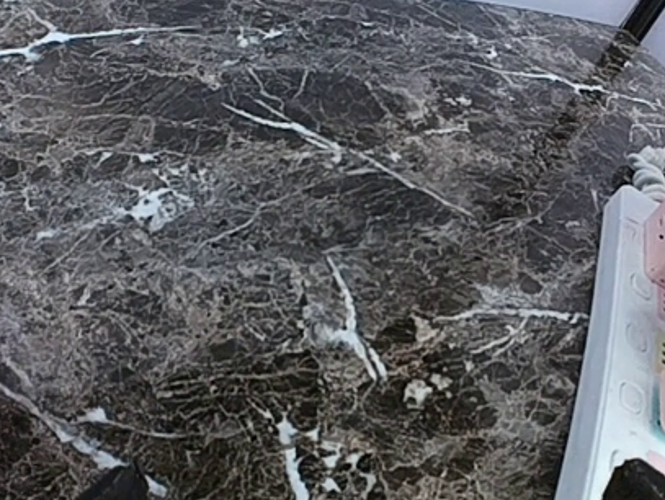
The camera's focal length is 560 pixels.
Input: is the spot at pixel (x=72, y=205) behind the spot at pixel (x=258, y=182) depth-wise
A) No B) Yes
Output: A) No
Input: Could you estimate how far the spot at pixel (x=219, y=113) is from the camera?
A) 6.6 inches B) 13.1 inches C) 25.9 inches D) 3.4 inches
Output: B) 13.1 inches
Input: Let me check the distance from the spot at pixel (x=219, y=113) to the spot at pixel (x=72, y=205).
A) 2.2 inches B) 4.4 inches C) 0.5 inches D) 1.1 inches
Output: B) 4.4 inches
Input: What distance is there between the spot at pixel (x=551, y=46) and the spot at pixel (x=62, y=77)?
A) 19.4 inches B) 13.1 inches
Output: A) 19.4 inches
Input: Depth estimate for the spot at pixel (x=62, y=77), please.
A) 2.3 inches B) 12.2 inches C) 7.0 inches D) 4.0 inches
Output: B) 12.2 inches
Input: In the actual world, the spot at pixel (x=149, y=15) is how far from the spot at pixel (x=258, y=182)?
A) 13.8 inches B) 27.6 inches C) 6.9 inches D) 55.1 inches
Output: C) 6.9 inches
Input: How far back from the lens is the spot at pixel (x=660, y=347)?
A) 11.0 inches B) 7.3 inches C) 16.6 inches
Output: A) 11.0 inches
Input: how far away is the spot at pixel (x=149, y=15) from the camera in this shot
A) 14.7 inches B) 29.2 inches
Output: A) 14.7 inches
